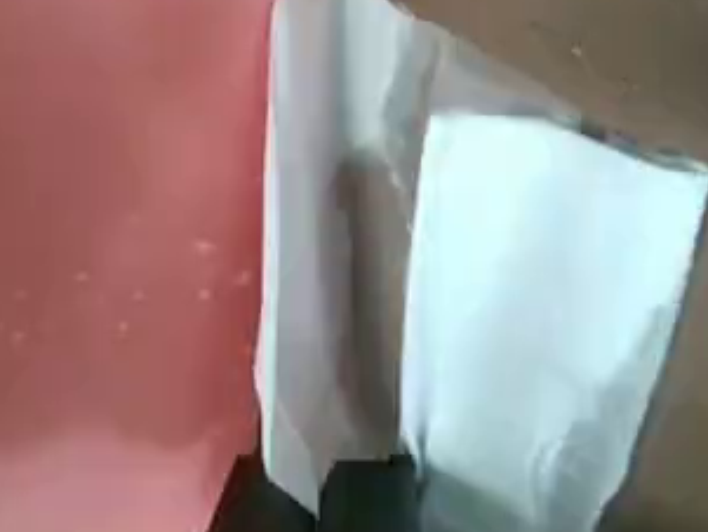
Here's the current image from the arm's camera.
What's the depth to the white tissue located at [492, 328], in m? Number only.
0.150
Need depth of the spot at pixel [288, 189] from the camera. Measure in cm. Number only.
15.9
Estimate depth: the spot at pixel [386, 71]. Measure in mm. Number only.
153
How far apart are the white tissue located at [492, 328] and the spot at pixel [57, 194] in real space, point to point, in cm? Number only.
7.1
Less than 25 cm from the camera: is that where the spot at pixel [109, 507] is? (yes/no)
yes
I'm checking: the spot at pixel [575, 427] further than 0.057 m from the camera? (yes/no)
yes
